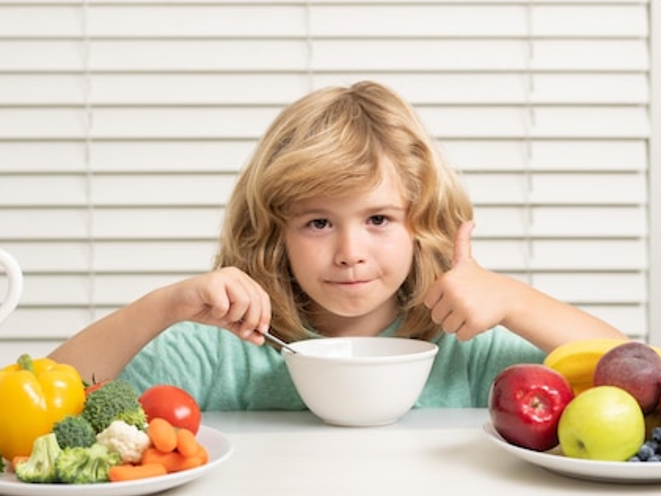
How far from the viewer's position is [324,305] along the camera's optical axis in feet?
5.90

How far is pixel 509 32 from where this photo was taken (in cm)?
283

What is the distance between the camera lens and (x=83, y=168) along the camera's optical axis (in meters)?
2.81

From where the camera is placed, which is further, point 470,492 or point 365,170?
point 365,170

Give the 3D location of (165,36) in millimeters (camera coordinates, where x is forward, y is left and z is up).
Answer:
(2801, 385, 493)

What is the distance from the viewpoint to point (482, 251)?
284 cm

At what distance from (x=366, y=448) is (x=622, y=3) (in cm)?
183

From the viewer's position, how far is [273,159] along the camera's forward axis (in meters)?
1.84

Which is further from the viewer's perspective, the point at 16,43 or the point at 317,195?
the point at 16,43

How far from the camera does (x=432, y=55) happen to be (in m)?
2.83

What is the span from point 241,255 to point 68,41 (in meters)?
1.12

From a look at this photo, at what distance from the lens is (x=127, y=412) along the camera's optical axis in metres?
1.17

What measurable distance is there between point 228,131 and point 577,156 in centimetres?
83

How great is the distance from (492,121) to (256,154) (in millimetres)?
1097

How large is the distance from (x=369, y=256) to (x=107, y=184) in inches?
48.7

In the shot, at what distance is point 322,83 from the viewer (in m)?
2.83

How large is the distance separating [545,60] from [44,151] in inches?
47.2

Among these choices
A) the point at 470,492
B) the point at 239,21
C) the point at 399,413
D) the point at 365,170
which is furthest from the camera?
the point at 239,21

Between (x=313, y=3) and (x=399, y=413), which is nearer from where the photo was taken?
(x=399, y=413)

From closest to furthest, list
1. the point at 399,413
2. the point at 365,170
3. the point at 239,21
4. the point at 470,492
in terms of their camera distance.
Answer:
the point at 470,492 → the point at 399,413 → the point at 365,170 → the point at 239,21

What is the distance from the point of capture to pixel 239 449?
133 centimetres

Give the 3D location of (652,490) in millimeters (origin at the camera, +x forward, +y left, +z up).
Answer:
(1153, -308, -232)

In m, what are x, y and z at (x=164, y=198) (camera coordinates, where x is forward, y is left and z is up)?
(2.83, 0.39, 0.12)
